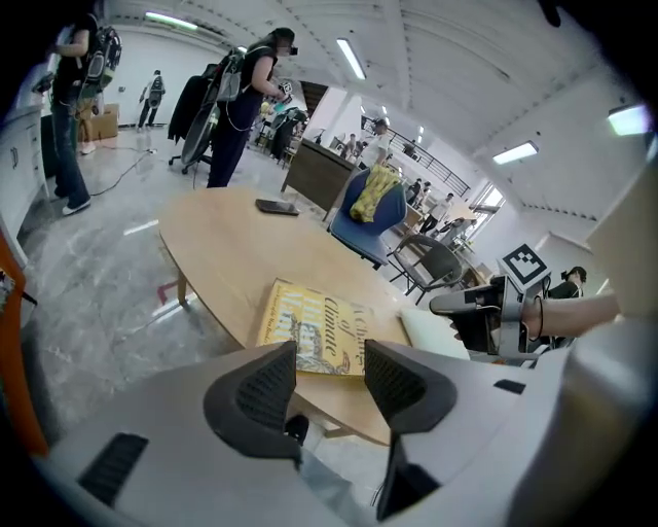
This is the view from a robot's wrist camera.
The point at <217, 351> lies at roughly 0.510 m from the camera.
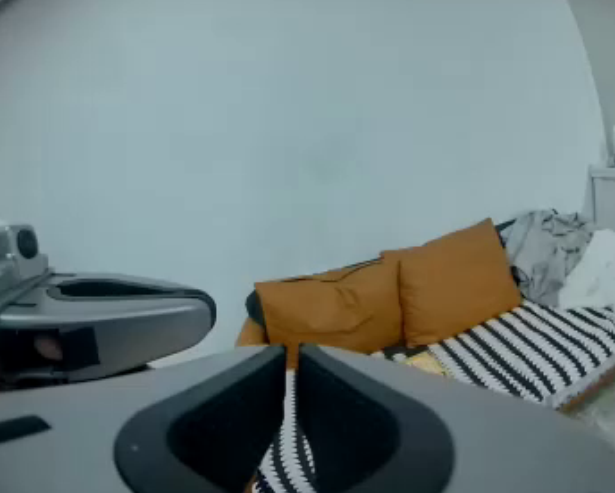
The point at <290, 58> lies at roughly 0.909 m from the camera.
